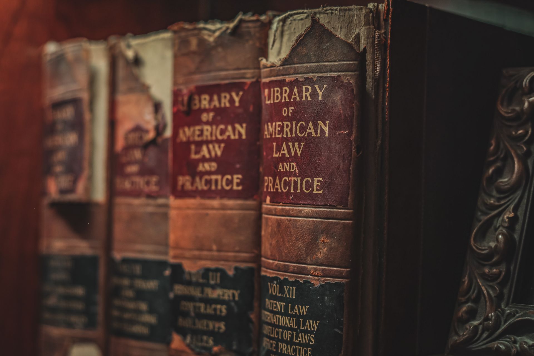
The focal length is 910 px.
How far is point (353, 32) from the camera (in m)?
0.47
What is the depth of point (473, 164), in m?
0.50
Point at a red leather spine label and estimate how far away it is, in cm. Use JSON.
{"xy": [308, 140], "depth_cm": 46.8}
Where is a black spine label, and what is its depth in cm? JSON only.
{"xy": [141, 299], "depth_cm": 56.6}
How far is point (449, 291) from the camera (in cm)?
48.8
